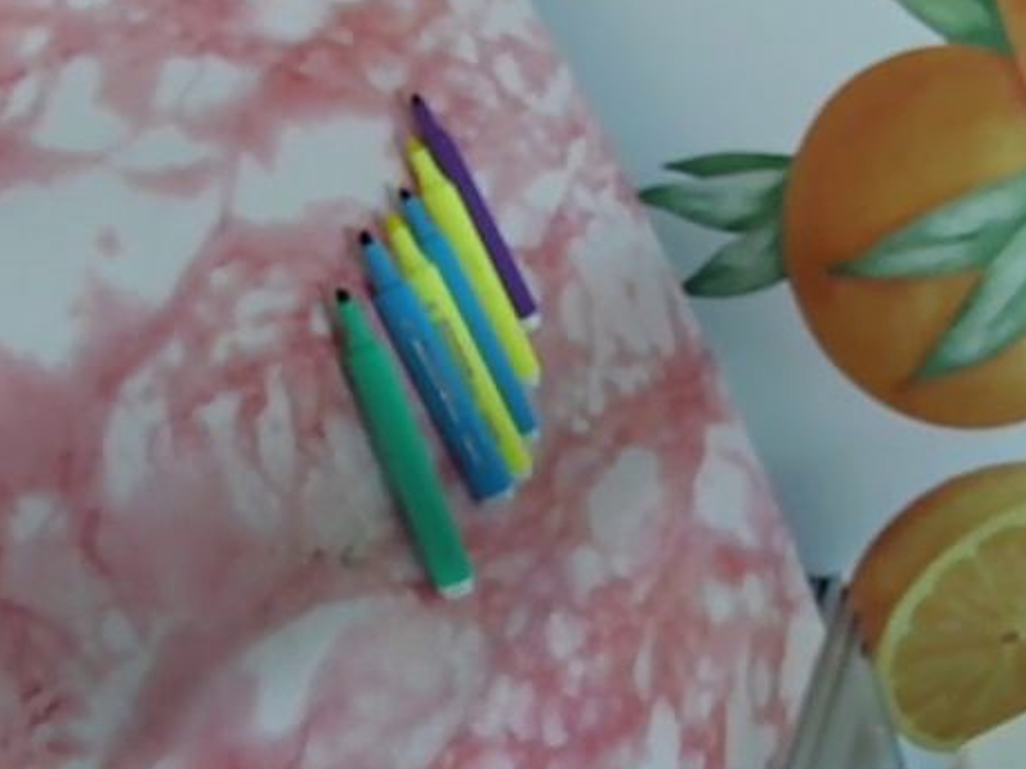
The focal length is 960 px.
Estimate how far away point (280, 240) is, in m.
0.351
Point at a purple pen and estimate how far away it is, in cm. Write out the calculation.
Position in the image: (434, 135)
Edges: (411, 96), (538, 322)
Size in the image = sqrt((538 - 411)^2 + (322 - 96)^2) = 259 px
Real size: about 12.1 cm
Distance = focal length * real size / size in the image = 960 * 12.1 / 259 = 44.8 cm
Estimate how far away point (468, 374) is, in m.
0.387
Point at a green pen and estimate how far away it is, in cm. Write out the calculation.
Position in the image: (396, 441)
Edges: (338, 292), (458, 595)
Size in the image = sqrt((458 - 338)^2 + (595 - 292)^2) = 326 px
Real size: about 12.2 cm
Distance = focal length * real size / size in the image = 960 * 12.2 / 326 = 35.9 cm
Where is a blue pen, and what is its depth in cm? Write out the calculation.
Position in the image: (452, 410)
Edges: (360, 234), (498, 495)
Size in the image = sqrt((498 - 360)^2 + (495 - 234)^2) = 295 px
Real size: about 11.8 cm
Distance = focal length * real size / size in the image = 960 * 11.8 / 295 = 38.4 cm
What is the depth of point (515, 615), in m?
0.389
